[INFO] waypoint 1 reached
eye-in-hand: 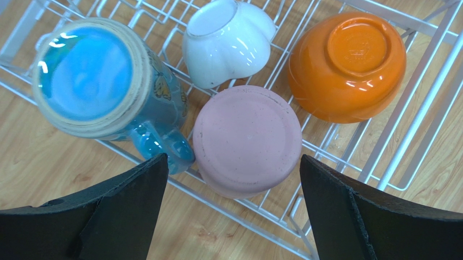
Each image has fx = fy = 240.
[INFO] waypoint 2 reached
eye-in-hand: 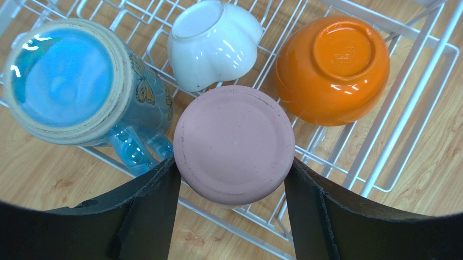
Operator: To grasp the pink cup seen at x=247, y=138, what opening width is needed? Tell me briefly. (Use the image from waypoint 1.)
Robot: The pink cup seen at x=247, y=138: about 2.4 inches.
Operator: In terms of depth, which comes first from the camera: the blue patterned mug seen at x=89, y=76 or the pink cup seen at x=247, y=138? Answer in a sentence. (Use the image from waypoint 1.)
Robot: The nearer one is the pink cup.
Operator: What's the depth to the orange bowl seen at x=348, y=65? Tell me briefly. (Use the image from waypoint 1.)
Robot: 8.1 inches or so.
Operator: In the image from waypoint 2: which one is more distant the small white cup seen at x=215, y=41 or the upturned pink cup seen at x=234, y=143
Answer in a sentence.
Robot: I'd go with the small white cup.
